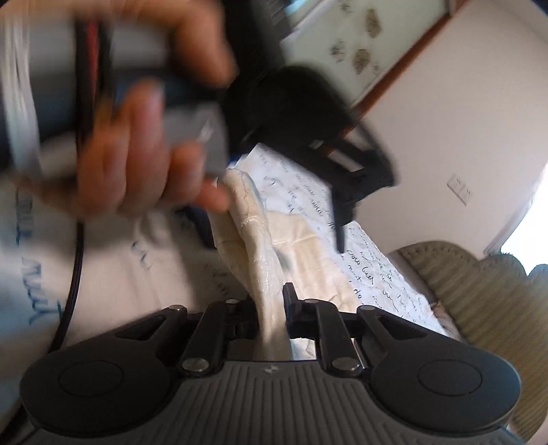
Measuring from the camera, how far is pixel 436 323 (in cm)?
55.1

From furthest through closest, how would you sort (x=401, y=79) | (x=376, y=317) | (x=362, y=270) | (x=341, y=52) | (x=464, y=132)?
(x=401, y=79)
(x=464, y=132)
(x=341, y=52)
(x=362, y=270)
(x=376, y=317)

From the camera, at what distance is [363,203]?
146.0 cm

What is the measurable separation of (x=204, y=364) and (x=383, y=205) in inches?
59.46

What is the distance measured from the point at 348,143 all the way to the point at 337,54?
1173 mm

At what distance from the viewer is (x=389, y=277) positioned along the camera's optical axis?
19.99 inches

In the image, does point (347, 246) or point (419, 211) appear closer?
point (347, 246)

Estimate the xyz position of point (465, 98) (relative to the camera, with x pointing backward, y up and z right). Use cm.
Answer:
(-109.5, 82.8, 120.4)

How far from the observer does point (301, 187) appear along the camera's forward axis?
1.604 feet

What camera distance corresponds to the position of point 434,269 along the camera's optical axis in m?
1.20

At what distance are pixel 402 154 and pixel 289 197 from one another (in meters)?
1.27

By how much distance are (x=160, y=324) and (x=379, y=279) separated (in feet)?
1.44

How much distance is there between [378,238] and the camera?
1405 mm

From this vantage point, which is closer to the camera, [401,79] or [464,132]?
[464,132]

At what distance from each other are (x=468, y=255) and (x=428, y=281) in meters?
0.28

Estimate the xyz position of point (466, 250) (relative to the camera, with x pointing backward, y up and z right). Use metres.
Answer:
(-1.139, -0.109, 1.097)

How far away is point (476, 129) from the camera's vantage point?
108.3cm

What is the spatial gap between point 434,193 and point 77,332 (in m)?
1.56

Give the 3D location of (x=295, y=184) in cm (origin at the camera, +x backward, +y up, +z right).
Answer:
(-47.6, 8.7, 4.4)

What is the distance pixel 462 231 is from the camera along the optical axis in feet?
3.79

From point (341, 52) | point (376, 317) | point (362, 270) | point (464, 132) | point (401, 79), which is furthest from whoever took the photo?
point (401, 79)

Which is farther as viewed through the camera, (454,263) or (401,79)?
(401,79)

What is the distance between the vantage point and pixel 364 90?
132.8cm
